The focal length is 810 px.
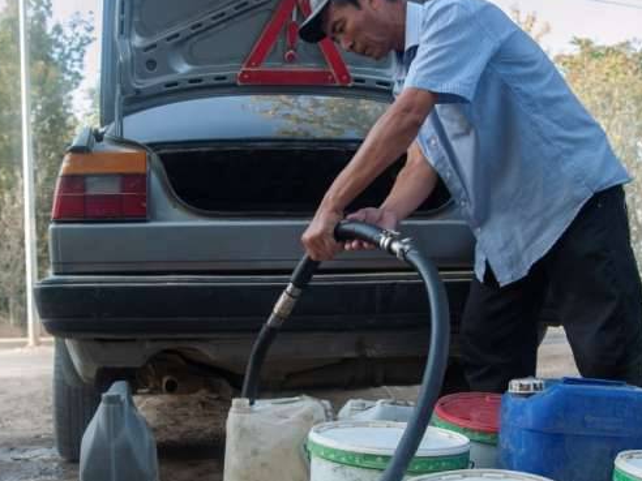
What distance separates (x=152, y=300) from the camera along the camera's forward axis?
2.58m

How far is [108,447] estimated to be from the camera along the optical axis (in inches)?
95.8

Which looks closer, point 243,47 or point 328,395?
point 243,47

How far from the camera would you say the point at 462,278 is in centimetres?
286

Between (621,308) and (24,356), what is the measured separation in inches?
343

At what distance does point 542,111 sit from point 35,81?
1885 cm

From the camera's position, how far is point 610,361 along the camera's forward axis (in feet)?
7.67

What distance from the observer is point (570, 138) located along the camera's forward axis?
2.41 metres

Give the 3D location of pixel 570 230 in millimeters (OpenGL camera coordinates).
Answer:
(717, 30, -2403)

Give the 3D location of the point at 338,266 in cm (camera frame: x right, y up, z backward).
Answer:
(6, -9, -276)

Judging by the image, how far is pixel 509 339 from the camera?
2.62 metres

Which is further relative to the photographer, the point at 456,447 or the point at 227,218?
the point at 227,218

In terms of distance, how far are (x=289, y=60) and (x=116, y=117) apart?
0.93 metres

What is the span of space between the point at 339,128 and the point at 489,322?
107cm

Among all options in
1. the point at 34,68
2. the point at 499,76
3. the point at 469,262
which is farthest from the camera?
the point at 34,68

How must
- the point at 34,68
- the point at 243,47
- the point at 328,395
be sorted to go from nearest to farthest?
the point at 243,47 < the point at 328,395 < the point at 34,68

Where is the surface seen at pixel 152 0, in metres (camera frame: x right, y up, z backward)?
(-0.80, 1.13, -3.76)

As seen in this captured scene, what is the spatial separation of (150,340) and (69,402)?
2.69 ft

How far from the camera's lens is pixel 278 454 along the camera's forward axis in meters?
2.30

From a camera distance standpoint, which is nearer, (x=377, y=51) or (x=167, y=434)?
(x=377, y=51)

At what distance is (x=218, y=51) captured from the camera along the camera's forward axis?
389 centimetres

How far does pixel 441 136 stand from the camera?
2.52m

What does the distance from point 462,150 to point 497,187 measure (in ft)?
0.50
